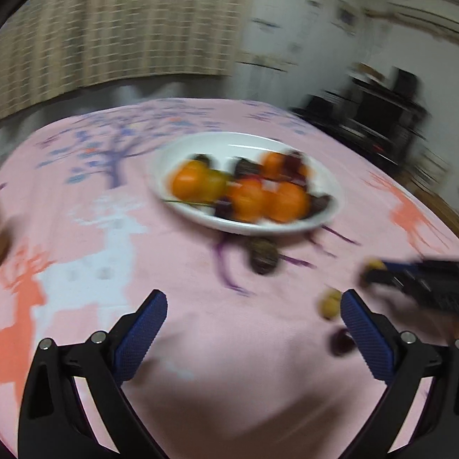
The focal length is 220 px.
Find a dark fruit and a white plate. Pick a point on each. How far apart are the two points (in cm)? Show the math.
Dark fruit: at (262, 250), depth ≈ 19.6 cm
White plate: at (223, 147), depth ≈ 35.3 cm
Offset across the image ≈ 17.4 cm
Depth offset = 35.3 − 19.6 = 15.7 cm
Total distance = √(offset across the image² + depth offset²) = √(17.4² + 15.7²) = 23.4 cm
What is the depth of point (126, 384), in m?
0.102
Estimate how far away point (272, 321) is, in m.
0.164
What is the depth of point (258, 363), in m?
0.136
